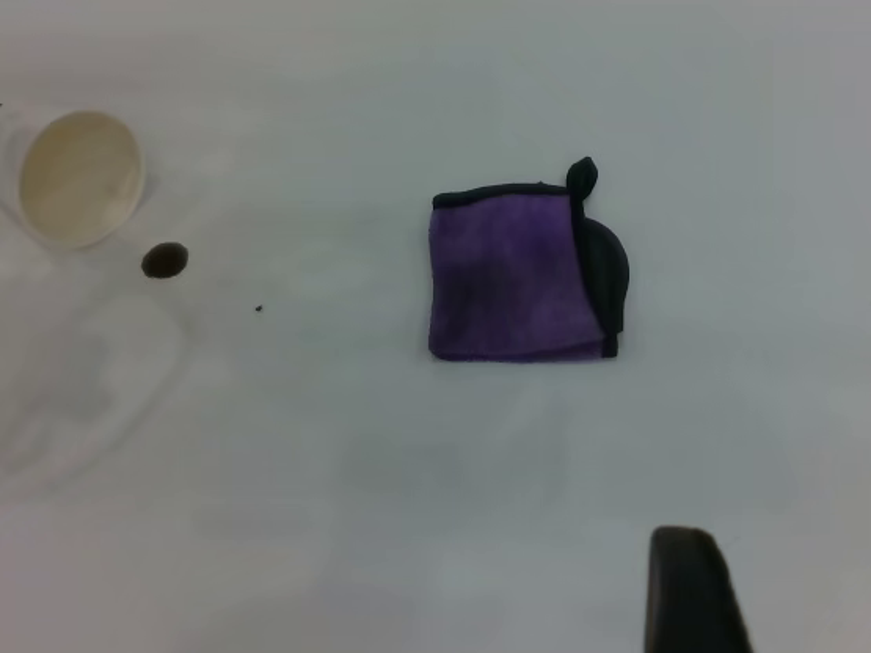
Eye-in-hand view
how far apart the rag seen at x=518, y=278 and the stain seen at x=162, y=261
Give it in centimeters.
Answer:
Close to 22.7 centimeters.
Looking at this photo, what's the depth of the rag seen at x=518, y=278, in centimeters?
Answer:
Roughly 57.7 centimeters from the viewpoint.
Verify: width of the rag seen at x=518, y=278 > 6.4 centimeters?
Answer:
yes
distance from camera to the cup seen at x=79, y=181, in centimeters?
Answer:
The camera is 63.3 centimeters from the cup seen at x=79, y=181.
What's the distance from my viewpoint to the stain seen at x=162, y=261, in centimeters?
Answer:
I'd estimate 60.8 centimeters.
